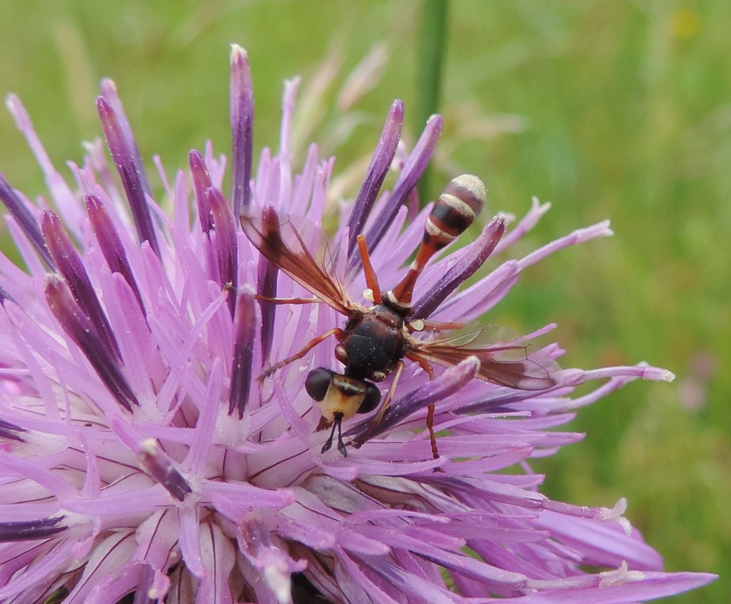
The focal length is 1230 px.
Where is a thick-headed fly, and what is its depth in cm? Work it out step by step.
Location: (384, 319)
Endpoints: (241, 225), (555, 382)
Apparent size = sqrt((555 - 241)^2 + (382 - 225)^2) = 351 px
True size ≈ 1.3 cm
Distance from the camera = focal length * true size / apparent size = 1230 * 1.3 / 351 = 4.6 cm
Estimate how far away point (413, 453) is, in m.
0.044
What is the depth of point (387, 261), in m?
0.051
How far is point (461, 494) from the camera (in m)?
0.046
